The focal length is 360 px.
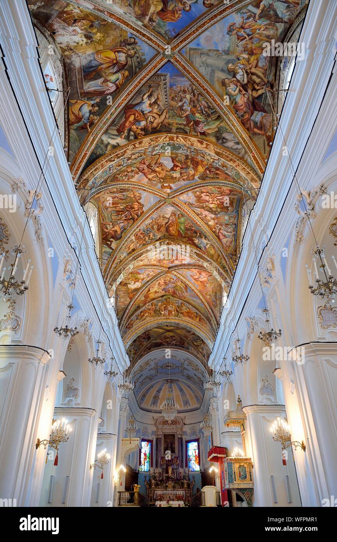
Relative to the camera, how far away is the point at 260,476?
10.9 m

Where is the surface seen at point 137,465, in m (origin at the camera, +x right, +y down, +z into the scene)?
(-2.51, 15.79, 29.34)

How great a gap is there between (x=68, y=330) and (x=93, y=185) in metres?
5.29

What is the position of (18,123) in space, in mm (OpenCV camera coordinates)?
(-2774, -2731, 6699)

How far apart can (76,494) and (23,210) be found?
862 cm

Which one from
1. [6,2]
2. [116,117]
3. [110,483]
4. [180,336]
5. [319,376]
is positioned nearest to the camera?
[6,2]

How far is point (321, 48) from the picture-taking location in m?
6.30

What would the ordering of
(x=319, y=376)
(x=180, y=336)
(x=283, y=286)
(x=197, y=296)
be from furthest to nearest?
(x=180, y=336) → (x=197, y=296) → (x=283, y=286) → (x=319, y=376)

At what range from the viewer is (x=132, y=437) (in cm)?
2730

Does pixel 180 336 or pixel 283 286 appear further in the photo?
pixel 180 336

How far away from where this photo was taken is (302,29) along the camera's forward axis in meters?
6.79

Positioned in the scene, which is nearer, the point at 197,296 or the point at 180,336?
the point at 197,296

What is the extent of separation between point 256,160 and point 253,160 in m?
0.09

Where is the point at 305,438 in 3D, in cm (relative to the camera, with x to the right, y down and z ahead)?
(271, 331, 715)

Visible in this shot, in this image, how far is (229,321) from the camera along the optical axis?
15281mm

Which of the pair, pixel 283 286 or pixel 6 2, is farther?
pixel 283 286

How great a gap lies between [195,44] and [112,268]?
8782mm

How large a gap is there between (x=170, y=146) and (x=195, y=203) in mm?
2905

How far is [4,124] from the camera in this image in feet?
20.4

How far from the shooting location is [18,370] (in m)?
7.34

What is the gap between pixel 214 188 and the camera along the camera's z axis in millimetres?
13539

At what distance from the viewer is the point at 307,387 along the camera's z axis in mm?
7215

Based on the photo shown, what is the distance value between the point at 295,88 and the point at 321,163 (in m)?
1.76
